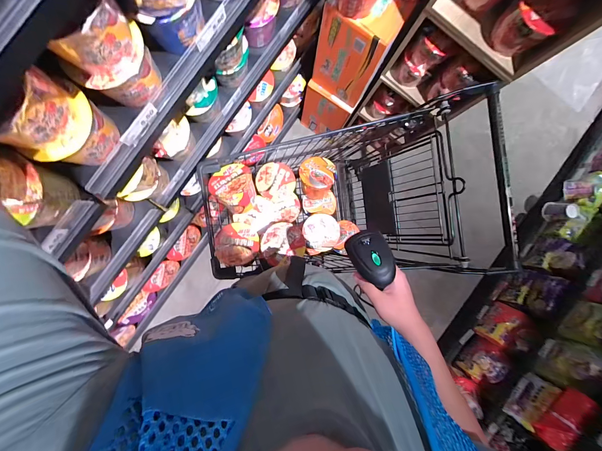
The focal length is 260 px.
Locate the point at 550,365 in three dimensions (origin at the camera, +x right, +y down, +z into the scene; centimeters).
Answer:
(98.8, 55.3, 103.7)

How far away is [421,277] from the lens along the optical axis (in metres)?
1.534

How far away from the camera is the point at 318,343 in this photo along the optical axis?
0.311m

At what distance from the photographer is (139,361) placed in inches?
7.87

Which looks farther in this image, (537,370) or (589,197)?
(589,197)

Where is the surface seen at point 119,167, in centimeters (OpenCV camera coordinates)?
(-37.1, -11.8, 53.4)

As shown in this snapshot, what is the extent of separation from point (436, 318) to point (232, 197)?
1.395 m

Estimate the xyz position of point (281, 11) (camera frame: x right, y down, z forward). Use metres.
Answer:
(-0.057, -0.638, 0.782)

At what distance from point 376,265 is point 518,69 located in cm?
68.5

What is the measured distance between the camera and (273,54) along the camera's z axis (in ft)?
2.822

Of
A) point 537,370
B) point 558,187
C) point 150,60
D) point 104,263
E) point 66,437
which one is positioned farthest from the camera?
point 558,187

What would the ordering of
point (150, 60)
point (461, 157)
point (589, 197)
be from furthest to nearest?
point (461, 157) → point (589, 197) → point (150, 60)

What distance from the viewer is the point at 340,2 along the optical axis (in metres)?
0.736

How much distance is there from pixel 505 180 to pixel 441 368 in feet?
1.722

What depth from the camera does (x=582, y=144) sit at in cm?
144.4

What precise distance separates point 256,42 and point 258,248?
60.8 cm

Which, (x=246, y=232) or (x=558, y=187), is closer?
(x=246, y=232)

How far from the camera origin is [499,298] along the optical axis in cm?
136.5

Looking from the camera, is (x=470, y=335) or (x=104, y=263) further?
(x=470, y=335)

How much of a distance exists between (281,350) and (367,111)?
1244 mm

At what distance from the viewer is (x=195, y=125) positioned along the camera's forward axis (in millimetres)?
779

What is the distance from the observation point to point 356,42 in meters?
0.809

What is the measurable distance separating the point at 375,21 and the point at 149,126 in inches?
28.49
